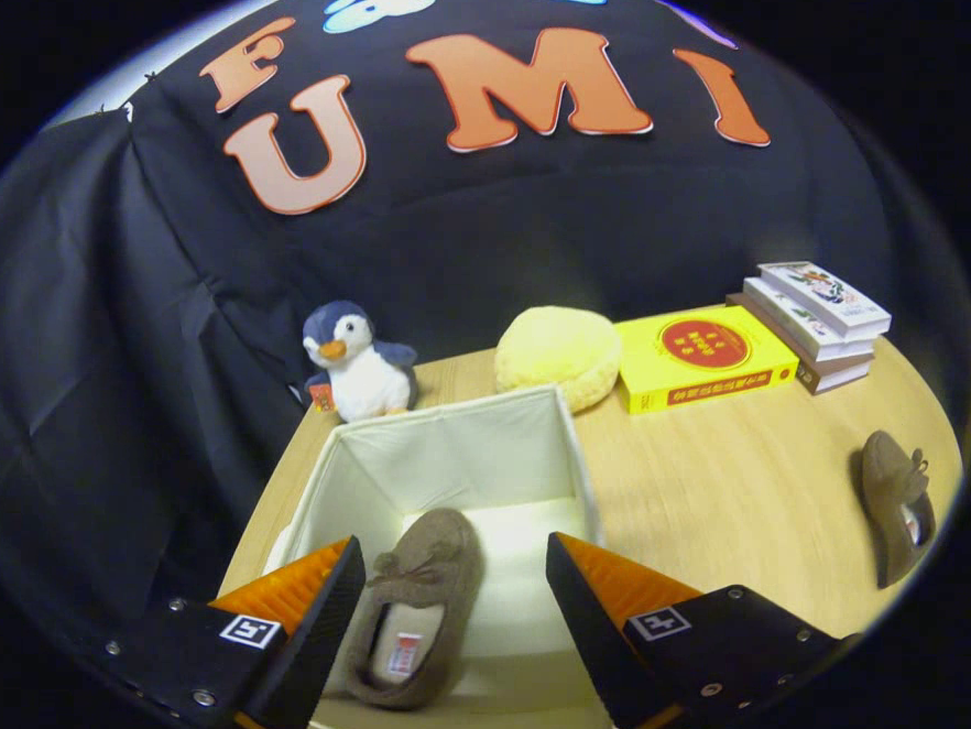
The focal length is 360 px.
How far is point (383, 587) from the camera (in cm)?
26.3
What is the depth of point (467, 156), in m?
0.469
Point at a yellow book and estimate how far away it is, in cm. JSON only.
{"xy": [705, 351], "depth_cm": 39.8}
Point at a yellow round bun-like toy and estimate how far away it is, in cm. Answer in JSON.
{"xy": [558, 346], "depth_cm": 38.5}
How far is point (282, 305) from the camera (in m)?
0.774
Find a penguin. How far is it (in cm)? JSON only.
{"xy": [368, 366], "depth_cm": 50.6}
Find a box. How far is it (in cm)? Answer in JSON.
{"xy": [480, 456], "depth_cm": 30.5}
